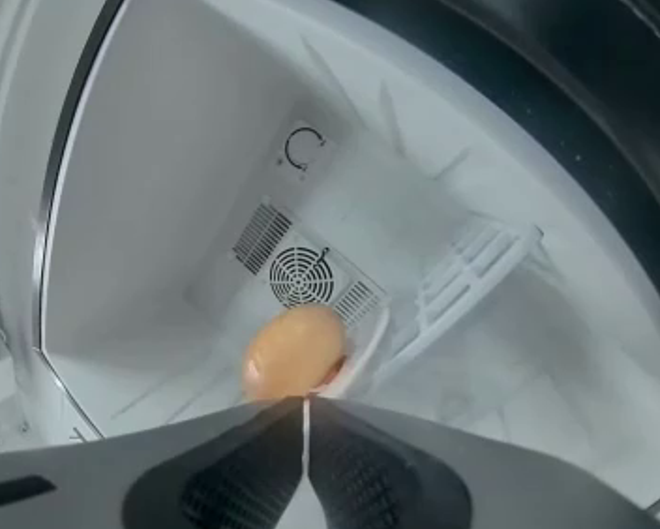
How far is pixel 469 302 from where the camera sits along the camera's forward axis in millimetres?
125

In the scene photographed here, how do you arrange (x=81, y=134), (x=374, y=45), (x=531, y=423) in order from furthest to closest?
(x=531, y=423) > (x=81, y=134) > (x=374, y=45)

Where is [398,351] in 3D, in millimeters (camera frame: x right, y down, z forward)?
(37, 47, 149)

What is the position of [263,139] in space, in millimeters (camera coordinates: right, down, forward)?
(-72, -136, 288)

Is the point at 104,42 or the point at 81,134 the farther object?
the point at 81,134

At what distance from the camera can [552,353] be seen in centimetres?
24.5

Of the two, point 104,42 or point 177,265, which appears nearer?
point 104,42

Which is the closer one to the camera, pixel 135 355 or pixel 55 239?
pixel 55 239

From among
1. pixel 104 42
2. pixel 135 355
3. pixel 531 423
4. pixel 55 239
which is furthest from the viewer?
pixel 135 355

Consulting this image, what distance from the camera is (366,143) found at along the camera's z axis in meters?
0.272

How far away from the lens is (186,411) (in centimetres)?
28.7

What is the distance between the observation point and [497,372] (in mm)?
284

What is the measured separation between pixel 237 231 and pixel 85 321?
206 millimetres

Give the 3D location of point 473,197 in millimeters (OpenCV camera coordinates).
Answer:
(88, -40, 162)

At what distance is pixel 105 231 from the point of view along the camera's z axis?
20.0cm

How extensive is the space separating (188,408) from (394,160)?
14.03 inches

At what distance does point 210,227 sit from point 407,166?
244 mm

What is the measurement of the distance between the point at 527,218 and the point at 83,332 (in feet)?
1.297

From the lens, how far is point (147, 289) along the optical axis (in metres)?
0.312

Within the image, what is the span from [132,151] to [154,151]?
0.019m

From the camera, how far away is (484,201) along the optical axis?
0.149 metres

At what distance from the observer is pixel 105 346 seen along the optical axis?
272 mm

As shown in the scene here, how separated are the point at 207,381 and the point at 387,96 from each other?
14.46 inches
